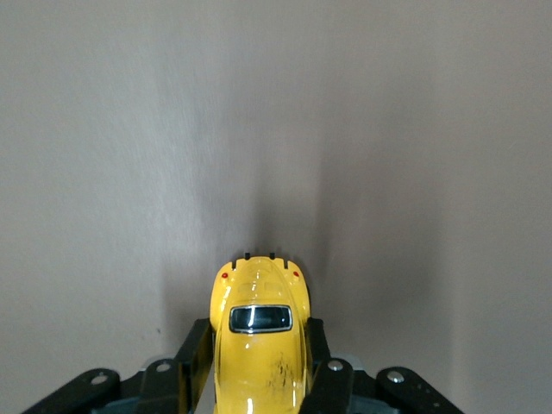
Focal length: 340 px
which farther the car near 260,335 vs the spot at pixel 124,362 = spot at pixel 124,362
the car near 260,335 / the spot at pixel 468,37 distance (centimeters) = 17.7
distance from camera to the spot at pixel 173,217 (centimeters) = 16.5
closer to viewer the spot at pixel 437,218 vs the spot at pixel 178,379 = spot at pixel 178,379
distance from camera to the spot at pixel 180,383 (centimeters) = 11.0
